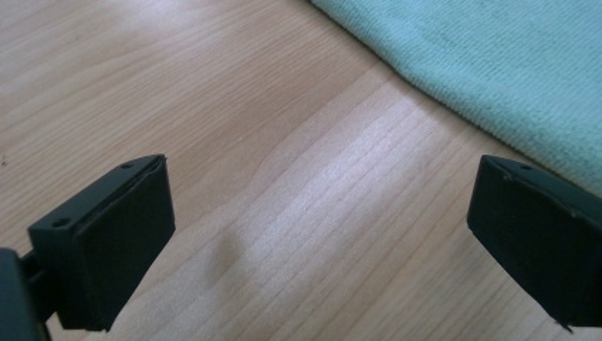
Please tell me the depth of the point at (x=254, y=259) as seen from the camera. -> That's 118 mm.
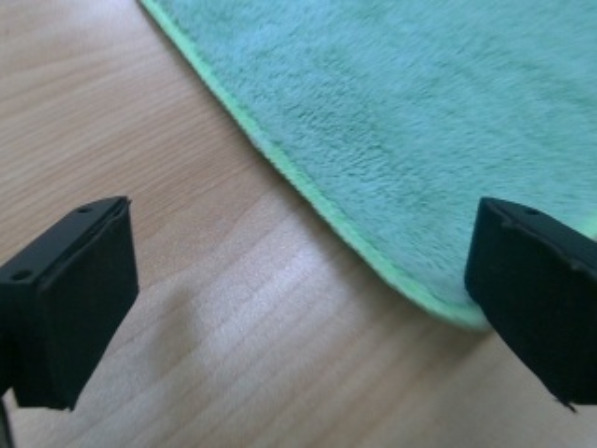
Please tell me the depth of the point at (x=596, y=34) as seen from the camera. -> That's 172 mm.
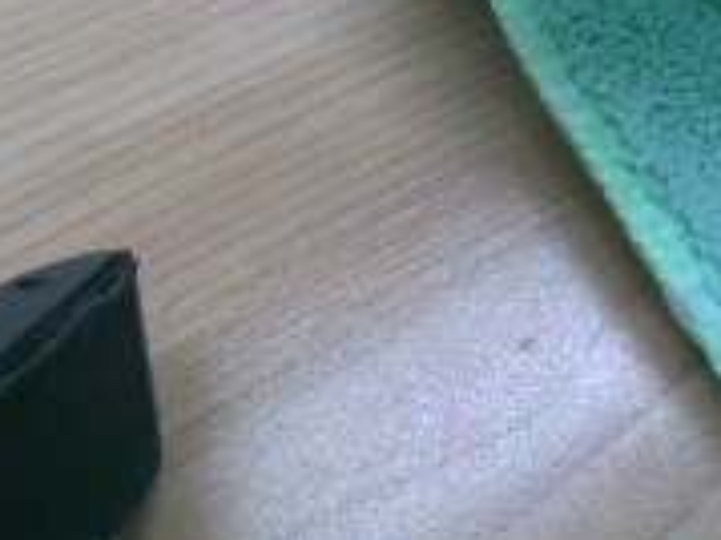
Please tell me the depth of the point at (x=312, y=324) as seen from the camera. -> That's 106 mm.
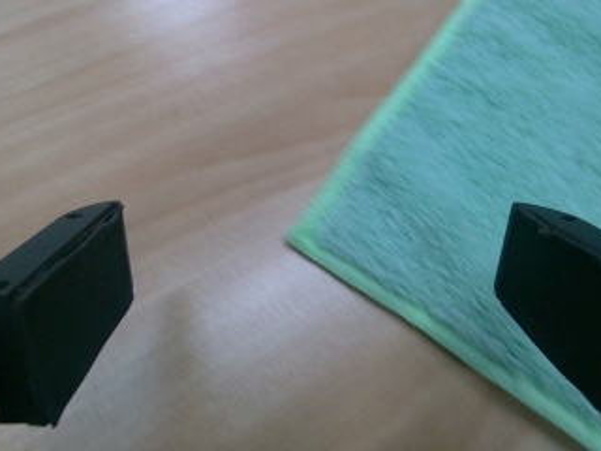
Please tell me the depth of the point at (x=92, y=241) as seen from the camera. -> That's 77 mm.
